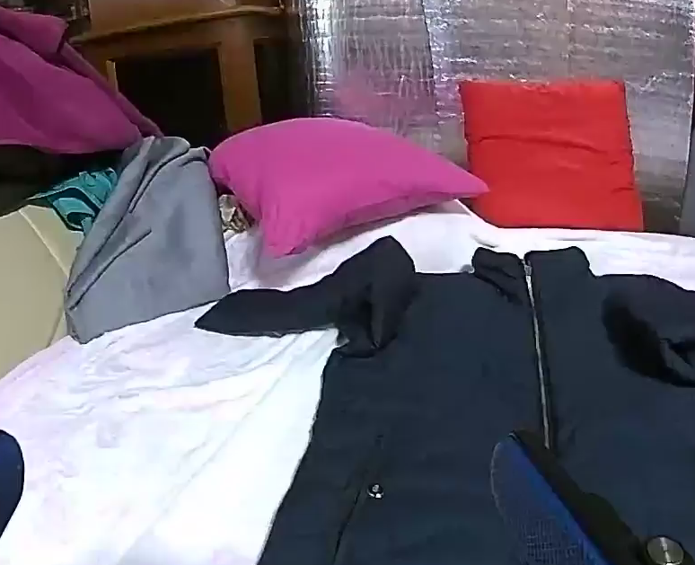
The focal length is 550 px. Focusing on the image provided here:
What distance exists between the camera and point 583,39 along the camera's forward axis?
1144mm

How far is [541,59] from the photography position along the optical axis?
1.194 m

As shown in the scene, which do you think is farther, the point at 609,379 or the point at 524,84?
the point at 524,84

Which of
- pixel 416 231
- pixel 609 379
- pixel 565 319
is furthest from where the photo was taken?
pixel 416 231

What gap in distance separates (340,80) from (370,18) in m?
0.174

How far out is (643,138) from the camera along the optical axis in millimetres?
1205

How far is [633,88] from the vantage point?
45.74 inches

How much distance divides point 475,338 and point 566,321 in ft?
0.418

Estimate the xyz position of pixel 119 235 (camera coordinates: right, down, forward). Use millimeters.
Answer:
(-362, -75, 828)

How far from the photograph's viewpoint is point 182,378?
64.3 centimetres

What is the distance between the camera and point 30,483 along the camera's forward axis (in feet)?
1.553

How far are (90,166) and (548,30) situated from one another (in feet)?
3.444

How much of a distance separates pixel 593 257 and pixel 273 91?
2.687 ft

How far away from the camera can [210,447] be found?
1.707ft

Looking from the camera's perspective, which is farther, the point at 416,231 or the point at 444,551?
the point at 416,231

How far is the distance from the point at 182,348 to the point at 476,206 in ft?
2.282

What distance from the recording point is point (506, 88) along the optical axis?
47.68 inches

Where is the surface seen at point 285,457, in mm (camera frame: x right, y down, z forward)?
(-55, 166, 502)

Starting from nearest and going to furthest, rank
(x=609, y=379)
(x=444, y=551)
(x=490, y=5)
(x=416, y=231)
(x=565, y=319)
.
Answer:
1. (x=444, y=551)
2. (x=609, y=379)
3. (x=565, y=319)
4. (x=416, y=231)
5. (x=490, y=5)

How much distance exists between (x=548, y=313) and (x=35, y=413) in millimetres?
656

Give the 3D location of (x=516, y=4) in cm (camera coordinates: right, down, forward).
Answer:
(42.1, -64.2, 114.1)

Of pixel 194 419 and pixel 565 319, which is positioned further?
pixel 565 319

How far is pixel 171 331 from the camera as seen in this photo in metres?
0.746
